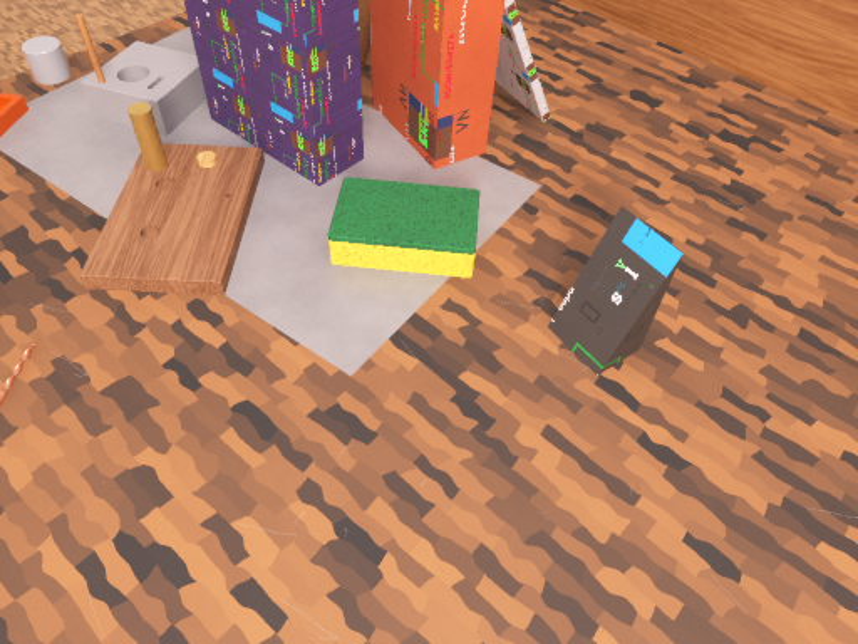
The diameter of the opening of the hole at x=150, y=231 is 0.015 m.
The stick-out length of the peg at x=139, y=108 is 0.055 m.
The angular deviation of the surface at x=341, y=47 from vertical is 0 degrees.
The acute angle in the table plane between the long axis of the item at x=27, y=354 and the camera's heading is 3 degrees.
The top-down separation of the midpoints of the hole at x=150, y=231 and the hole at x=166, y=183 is 0.060 m.
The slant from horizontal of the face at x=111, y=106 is 90 degrees.
